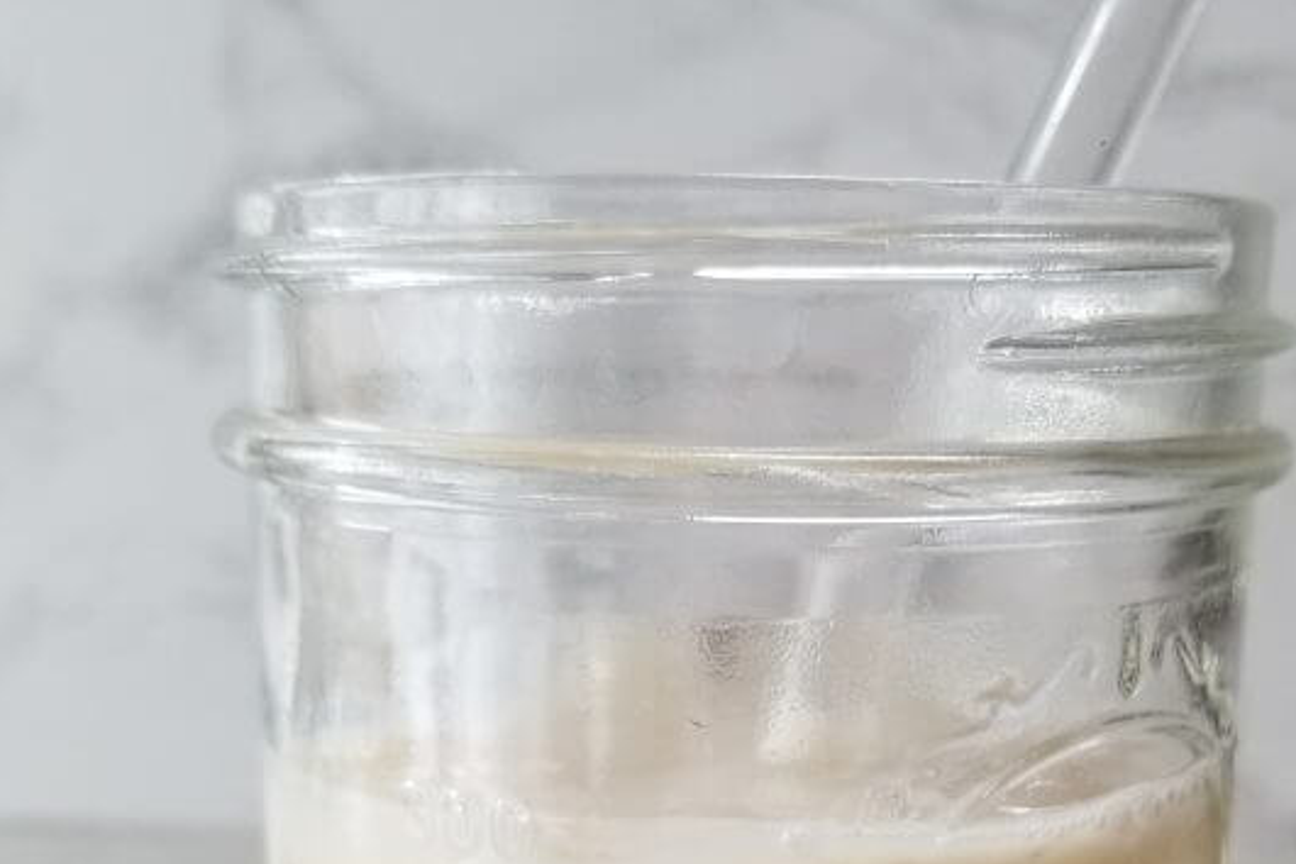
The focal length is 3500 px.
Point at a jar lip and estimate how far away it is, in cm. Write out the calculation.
Position in the image: (735, 230)
Opposite edges: (240, 223), (1267, 230)
Size in the image = sqrt((1267 - 240)**2 + (230 - 223)**2) = 1027 px
Actual size ~ 7.9 cm
Distance from the camera = focal length * actual size / size in the image = 3500 * 7.9 / 1027 = 26.9 cm
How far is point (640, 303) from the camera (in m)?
0.27
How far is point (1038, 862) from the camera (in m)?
0.28
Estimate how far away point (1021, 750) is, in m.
0.28
